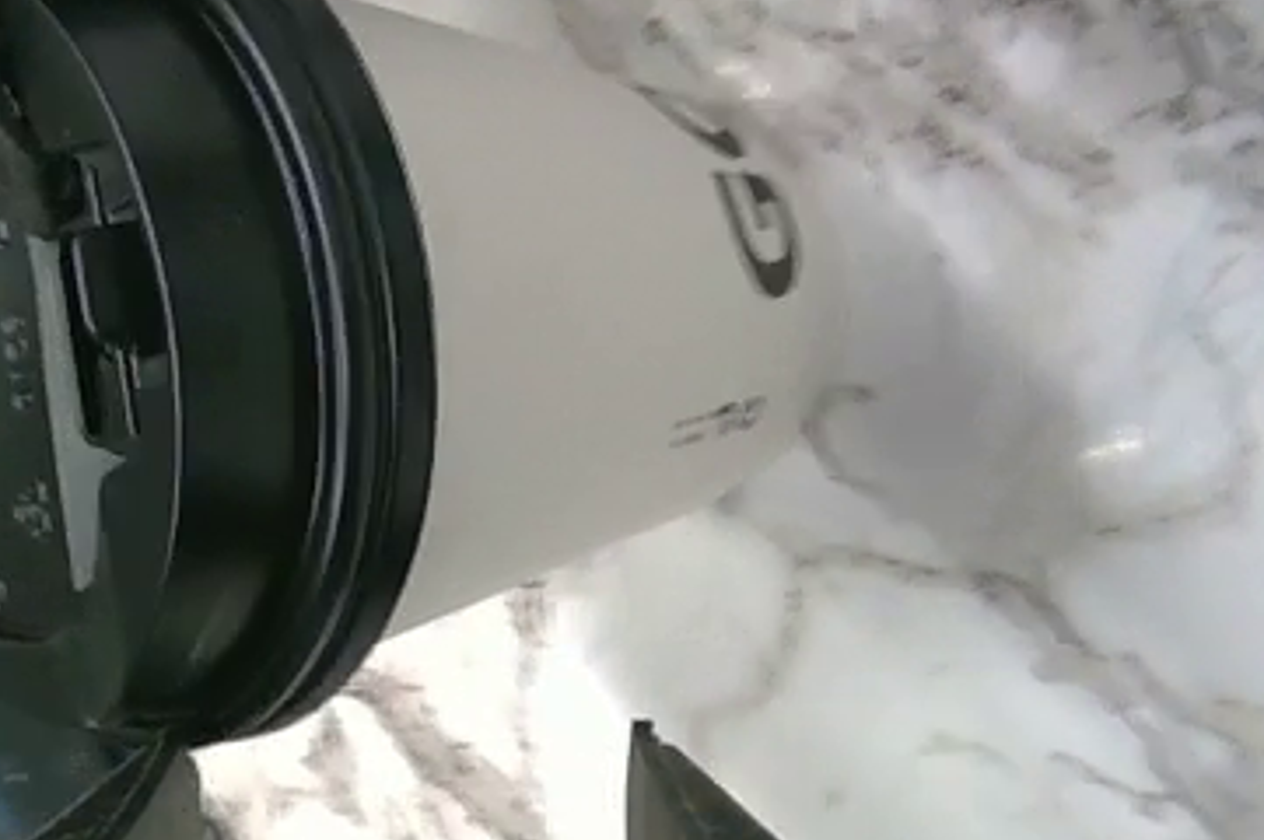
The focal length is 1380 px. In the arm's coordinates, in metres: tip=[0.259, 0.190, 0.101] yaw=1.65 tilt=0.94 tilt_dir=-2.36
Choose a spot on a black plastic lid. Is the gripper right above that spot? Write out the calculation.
Black plastic lid: pixel (148, 421)
Spot straight below the gripper: (821, 626)
Error right in the image: about -0.004 m
Error up in the image: about 0.040 m
Image right, in the arm's axes = (cos(yaw), sin(yaw)) = (cos(1.65), sin(1.65)) = (-0.079, 0.997)
Image up, in the arm's axes = (-sin(yaw), cos(yaw)) = (-0.997, -0.079)
Move = error right * image right + error up * image up = -0.004 * (-0.079, 0.997) + 0.040 * (-0.997, -0.079) = (-0.040, -0.007) m
Target = tip + move = (0.259, 0.190) + (-0.040, -0.007) = (0.219, 0.183) m
Distance to move = sqrt((-0.040)^2 + (-0.007)^2) = 0.041 m
Lined up (within 0.02 m)? 0.041 >= 0.02, so no
